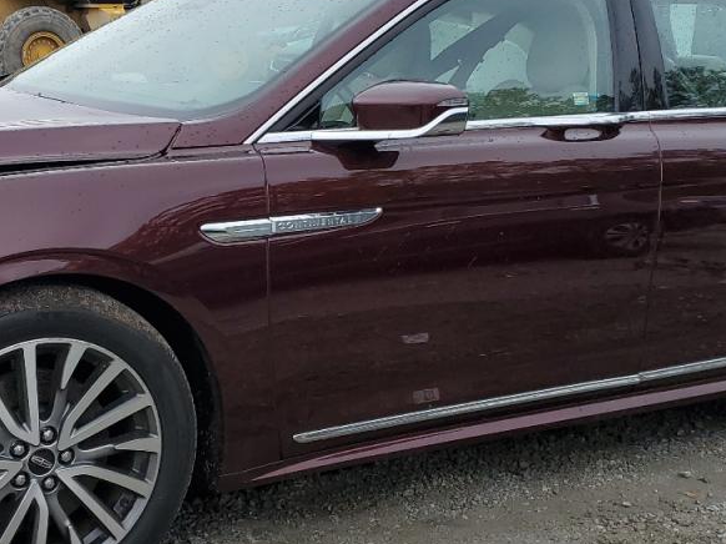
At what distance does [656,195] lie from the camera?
3684mm

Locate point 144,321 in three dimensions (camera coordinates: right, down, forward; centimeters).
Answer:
(-54, 12, 288)

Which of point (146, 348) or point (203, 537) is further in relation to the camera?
point (203, 537)

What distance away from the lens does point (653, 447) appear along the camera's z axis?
4.27 metres

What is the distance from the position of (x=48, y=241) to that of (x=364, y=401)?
1007 mm

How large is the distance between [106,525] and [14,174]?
2.91 feet

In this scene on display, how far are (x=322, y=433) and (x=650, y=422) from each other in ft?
5.92

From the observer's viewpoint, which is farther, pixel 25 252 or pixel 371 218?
pixel 371 218

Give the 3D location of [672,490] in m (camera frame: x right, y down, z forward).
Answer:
(1.00, 0.71, 3.87)

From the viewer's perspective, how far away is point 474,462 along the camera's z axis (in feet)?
13.2

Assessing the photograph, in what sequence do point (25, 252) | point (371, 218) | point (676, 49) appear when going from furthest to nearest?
point (676, 49) > point (371, 218) > point (25, 252)

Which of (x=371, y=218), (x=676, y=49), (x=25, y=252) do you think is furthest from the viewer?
(x=676, y=49)

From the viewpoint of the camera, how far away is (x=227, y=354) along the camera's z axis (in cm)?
299

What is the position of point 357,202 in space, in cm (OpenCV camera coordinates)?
(-2, -18, 312)

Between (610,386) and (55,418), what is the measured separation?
1798mm

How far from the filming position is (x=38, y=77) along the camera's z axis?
12.8ft

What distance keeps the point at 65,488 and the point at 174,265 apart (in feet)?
1.97

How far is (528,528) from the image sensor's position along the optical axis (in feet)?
11.6

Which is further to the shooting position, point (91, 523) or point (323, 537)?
point (323, 537)

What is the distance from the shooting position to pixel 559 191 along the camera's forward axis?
3490 mm

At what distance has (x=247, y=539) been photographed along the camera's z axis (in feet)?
11.0

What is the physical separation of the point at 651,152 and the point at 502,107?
0.52 m

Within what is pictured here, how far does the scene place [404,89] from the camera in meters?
3.06
